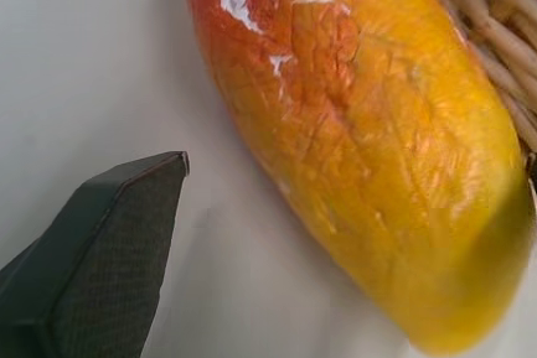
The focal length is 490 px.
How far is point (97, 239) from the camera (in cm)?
6.4
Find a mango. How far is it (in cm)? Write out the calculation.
Position in the image: (361, 97)
Edges: (267, 170), (461, 39)
Size in pixels = √((461 − 267)² + (170 − 39)²) = 234 px
Actual size ≈ 4.5 cm
Distance = focal length × actual size ÷ size in pixels = 490 × 4.5 ÷ 234 = 9.4 cm
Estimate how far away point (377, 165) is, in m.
0.086
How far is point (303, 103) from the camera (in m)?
0.088
